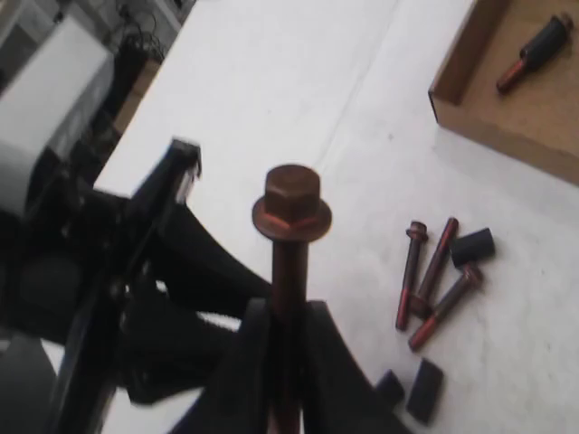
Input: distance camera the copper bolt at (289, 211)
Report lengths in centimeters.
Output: About 9.2 cm from the camera.
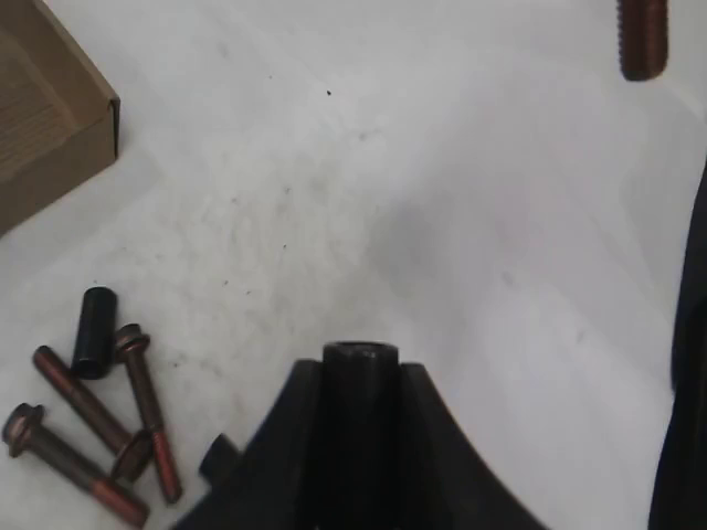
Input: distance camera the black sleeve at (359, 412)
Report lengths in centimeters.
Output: About 10.7 cm from the camera.
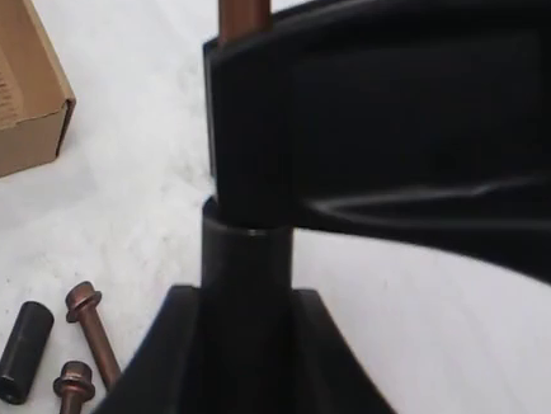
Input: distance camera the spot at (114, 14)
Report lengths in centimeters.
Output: About 40.8 cm from the camera.
